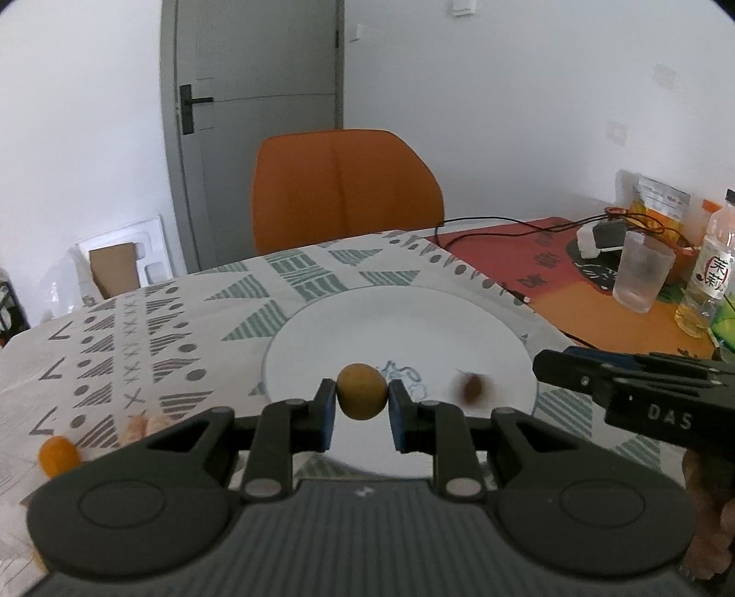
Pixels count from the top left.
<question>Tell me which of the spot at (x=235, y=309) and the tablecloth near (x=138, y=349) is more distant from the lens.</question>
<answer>The spot at (x=235, y=309) is further.</answer>
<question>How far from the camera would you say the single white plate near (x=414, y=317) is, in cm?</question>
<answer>The camera is 31.8 cm from the single white plate near (x=414, y=317).</answer>
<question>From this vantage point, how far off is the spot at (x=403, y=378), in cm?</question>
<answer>About 27.5 cm from the camera.</answer>
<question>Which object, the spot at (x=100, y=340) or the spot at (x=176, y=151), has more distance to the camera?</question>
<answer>It's the spot at (x=176, y=151).</answer>
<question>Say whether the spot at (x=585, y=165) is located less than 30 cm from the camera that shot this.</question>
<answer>No</answer>
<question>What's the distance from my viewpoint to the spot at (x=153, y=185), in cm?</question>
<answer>124.7 cm or so.</answer>
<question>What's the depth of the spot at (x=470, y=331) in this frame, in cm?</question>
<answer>29.7 cm or so.</answer>
